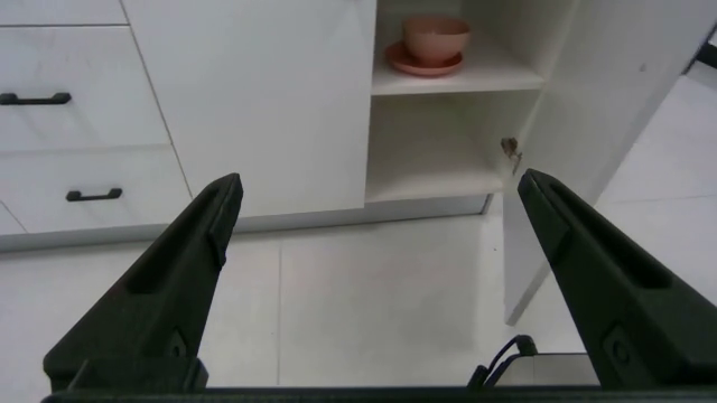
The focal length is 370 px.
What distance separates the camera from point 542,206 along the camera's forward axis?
0.114 m

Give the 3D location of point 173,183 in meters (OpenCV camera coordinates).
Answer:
(-0.388, -0.052, 0.760)

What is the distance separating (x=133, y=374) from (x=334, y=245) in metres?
0.861

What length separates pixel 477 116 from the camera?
3.412ft

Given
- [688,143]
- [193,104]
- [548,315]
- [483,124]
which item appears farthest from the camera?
[688,143]

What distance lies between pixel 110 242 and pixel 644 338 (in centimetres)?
106.9

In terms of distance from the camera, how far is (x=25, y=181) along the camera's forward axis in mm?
720

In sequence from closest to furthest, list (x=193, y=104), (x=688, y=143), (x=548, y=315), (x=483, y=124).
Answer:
(x=193, y=104) < (x=548, y=315) < (x=483, y=124) < (x=688, y=143)

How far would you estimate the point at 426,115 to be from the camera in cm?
112.0

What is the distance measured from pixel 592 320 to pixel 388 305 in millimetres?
749

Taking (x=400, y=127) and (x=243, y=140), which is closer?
(x=243, y=140)

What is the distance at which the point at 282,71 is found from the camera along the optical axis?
2.103ft

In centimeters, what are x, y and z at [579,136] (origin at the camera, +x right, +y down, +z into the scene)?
(41.6, -13.7, 69.5)

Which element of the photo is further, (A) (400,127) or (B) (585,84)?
(A) (400,127)

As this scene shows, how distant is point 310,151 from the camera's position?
0.757 meters

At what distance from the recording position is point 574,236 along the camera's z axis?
0.100 meters

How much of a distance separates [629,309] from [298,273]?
822mm

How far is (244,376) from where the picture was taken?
2.284ft

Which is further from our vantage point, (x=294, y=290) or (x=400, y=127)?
(x=400, y=127)

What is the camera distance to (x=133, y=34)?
0.573 metres

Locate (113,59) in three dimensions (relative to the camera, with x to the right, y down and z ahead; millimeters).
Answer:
(-402, -242, 593)

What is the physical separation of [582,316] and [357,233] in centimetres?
85.8

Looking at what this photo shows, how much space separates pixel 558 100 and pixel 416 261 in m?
0.464
